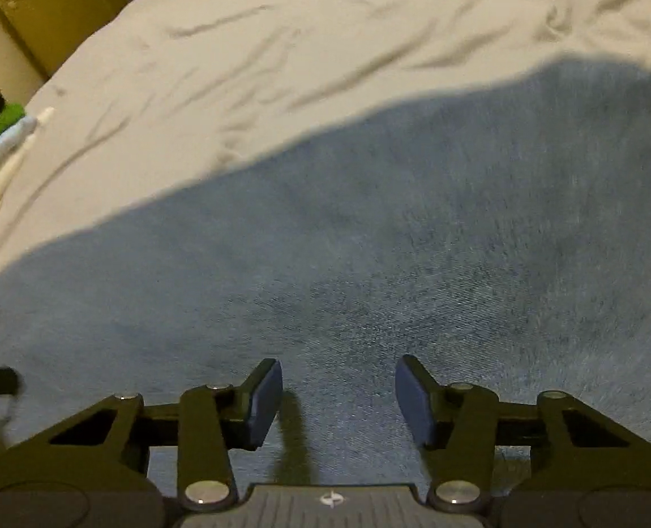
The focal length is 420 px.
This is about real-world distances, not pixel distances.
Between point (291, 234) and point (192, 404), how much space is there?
13.4 cm

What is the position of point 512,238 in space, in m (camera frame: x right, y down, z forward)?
(0.079, -0.011, 0.167)

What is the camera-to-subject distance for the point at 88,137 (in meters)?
0.501

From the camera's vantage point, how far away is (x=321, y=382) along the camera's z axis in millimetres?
158

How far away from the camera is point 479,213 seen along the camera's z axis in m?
0.180

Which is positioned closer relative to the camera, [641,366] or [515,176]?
[641,366]

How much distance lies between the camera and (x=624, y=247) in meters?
0.146

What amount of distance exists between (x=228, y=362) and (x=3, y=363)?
210 millimetres

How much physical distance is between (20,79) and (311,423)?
7.958 feet

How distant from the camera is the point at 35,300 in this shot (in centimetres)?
26.9

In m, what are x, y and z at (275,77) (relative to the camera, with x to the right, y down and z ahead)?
(-0.054, -0.202, 0.425)

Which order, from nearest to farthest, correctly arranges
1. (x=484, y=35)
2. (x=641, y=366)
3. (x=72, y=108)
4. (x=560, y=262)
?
1. (x=641, y=366)
2. (x=560, y=262)
3. (x=484, y=35)
4. (x=72, y=108)

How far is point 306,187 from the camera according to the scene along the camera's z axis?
0.749 feet

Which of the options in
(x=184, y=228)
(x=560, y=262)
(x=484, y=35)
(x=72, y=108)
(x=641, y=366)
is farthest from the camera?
(x=72, y=108)

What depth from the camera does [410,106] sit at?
238 millimetres

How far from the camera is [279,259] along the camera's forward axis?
20.4 cm

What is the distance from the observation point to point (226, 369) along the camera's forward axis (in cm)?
17.6

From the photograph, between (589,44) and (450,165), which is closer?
(450,165)

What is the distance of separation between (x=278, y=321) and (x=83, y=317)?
0.465 feet

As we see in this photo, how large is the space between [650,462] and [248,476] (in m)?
0.136

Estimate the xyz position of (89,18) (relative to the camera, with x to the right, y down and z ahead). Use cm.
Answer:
(-142.2, -147.8, 193.6)

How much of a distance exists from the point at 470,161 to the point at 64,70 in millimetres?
1077

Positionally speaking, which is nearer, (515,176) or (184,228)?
(515,176)
